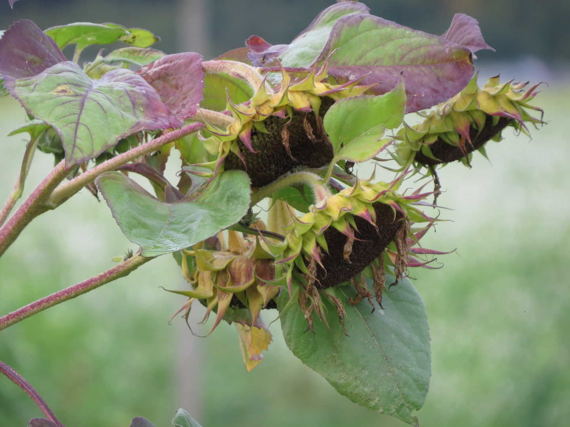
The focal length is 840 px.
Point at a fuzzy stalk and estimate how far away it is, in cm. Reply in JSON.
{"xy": [289, 182], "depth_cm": 41.3}
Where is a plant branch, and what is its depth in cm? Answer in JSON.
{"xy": [118, 163], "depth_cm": 42.5}
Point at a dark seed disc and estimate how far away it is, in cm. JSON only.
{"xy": [277, 150], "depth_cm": 39.9}
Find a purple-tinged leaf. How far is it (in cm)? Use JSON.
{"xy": [92, 107], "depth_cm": 37.0}
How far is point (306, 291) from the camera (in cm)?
39.4
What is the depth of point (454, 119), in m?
0.445
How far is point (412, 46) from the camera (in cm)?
43.2
